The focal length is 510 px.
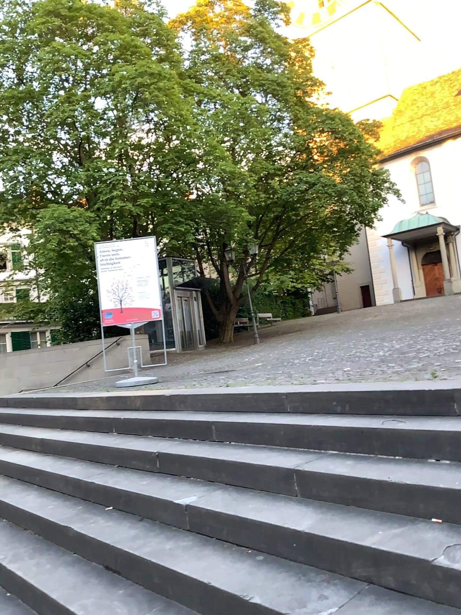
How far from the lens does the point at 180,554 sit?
2.45 m

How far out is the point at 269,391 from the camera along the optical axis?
383 cm

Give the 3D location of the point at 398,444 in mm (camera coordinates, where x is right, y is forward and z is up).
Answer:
(847, 2557, -719)

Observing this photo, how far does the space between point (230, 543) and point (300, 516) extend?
411 millimetres

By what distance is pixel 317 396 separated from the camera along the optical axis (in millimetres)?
3385

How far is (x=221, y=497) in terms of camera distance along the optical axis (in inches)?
110

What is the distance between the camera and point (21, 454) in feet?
15.4

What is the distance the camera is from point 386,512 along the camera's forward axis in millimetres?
2225

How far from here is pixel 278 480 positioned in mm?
2705

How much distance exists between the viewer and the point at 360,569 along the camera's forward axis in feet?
6.44

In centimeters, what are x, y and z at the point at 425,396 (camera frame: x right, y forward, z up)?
(106, 276, -52)

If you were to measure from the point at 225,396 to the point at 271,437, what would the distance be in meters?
0.95

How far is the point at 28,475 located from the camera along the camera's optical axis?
434 cm

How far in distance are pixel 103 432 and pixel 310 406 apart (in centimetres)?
221

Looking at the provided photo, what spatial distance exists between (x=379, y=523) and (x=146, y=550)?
119 centimetres

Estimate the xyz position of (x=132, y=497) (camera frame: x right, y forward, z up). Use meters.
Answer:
(-0.62, 3.23, -1.24)

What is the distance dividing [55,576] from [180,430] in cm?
147
